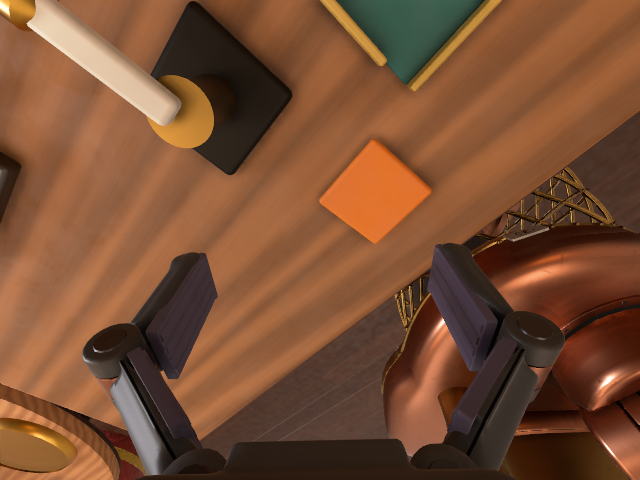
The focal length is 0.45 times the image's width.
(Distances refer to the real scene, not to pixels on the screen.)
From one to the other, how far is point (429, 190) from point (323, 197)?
9.5 cm

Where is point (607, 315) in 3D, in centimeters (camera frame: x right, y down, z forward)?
(33.7, 8.9, 35.8)

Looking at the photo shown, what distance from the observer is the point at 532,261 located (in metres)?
0.34

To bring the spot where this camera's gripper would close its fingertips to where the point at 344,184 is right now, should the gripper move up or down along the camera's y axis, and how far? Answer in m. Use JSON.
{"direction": "up", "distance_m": 0.063}

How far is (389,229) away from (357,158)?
3.03 inches

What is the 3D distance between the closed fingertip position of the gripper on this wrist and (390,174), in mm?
160

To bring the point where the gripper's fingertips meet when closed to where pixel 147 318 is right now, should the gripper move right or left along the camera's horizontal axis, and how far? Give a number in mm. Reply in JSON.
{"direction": "left", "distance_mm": 56}

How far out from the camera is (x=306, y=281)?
338 millimetres

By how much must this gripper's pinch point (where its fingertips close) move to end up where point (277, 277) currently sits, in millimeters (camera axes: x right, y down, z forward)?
(-47, 28, 200)

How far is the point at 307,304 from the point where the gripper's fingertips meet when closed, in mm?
230

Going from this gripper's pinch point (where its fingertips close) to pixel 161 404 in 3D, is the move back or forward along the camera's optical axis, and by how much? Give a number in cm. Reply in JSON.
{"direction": "back", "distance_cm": 6.3}

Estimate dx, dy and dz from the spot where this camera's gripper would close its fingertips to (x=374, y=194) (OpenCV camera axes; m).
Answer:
(0.049, -0.054, 0.140)

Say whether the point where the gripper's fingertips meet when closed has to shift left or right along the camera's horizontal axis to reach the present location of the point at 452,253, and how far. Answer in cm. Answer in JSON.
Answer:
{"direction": "right", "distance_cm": 5.1}

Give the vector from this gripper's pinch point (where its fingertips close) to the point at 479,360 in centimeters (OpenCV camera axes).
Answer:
(5.2, 2.6, -3.6)

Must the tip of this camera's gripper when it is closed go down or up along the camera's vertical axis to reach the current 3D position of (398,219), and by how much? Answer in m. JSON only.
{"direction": "up", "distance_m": 0.033}

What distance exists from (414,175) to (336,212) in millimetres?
76

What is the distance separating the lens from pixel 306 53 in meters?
0.23

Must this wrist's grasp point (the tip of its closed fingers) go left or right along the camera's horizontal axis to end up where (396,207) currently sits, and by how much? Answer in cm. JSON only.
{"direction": "right", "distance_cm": 7.0}

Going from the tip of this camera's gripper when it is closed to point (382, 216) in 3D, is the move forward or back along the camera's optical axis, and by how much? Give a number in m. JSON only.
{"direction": "forward", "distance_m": 0.151}

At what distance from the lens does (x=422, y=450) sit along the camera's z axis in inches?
2.41
